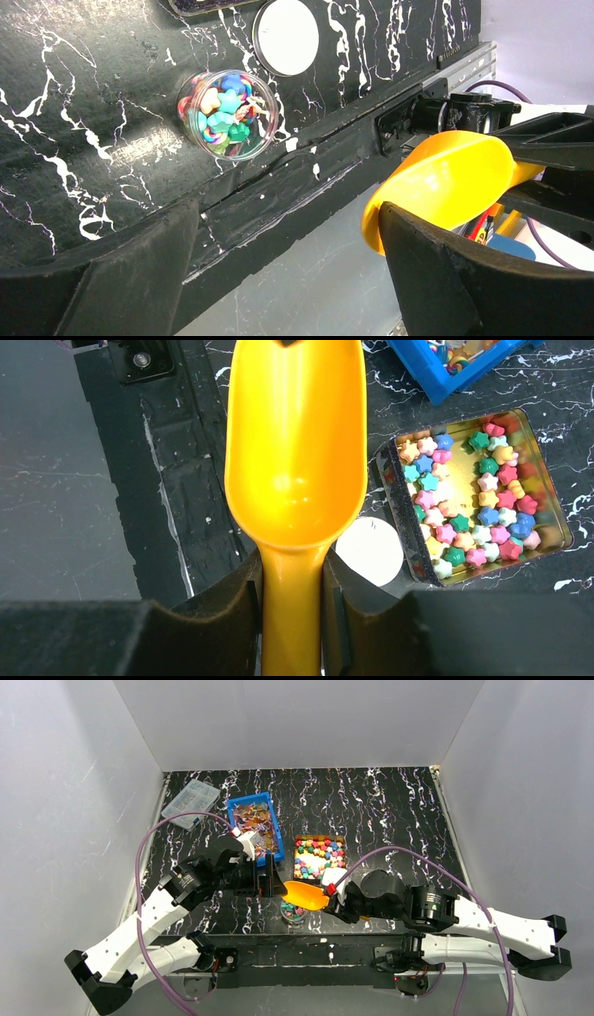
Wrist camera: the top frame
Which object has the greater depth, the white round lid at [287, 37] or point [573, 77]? point [573, 77]
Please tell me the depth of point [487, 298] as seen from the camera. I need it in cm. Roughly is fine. 7 centimeters
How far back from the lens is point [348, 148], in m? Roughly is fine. 0.46 meters
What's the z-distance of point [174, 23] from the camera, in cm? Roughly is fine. 28 centimeters
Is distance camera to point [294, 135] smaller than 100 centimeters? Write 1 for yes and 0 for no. 1
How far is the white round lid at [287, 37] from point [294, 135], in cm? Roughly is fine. 12 centimeters
